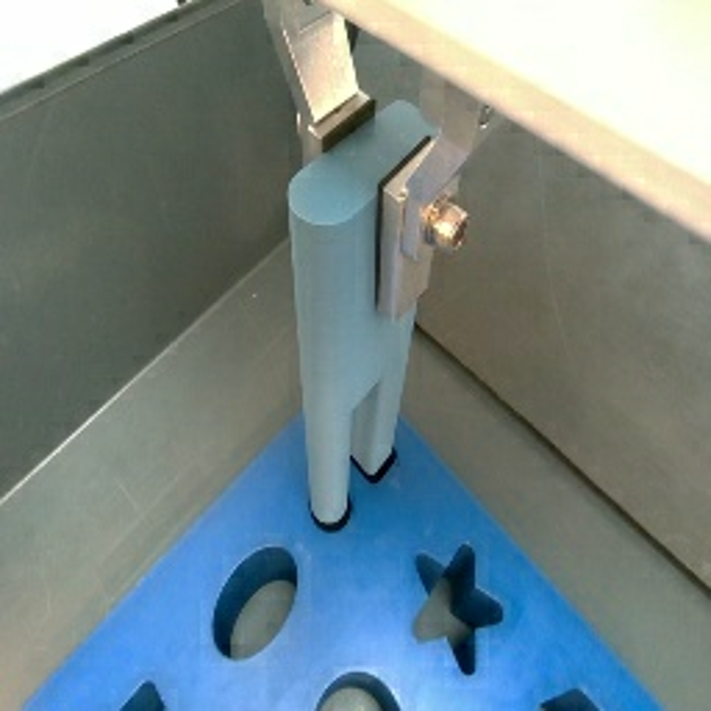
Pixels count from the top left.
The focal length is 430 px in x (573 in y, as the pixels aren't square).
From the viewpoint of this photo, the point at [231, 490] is 23.1 centimeters away.
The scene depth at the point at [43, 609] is 24.5 centimeters.
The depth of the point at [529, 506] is 28.9 centimeters.
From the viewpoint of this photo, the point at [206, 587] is 20.9 centimeters away.
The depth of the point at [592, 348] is 28.7 centimeters.
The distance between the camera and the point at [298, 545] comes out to 22.1 centimeters.
